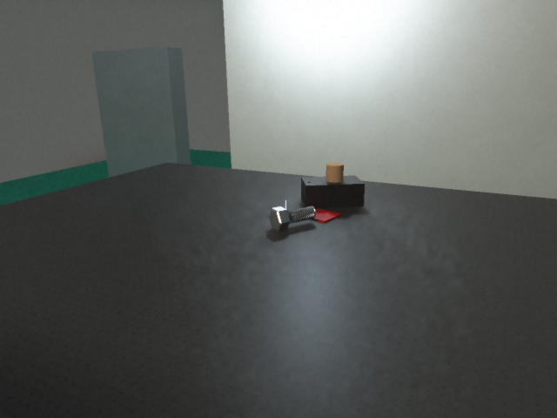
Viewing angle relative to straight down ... 73°
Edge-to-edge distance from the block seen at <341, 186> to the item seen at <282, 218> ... 6.2 cm
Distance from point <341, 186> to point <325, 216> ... 7.4 cm
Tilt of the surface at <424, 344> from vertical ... 90°
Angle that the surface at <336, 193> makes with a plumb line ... 0°
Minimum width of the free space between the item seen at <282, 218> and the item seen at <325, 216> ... 0.7 cm
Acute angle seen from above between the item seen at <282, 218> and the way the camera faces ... 60°
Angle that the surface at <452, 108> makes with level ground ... 90°
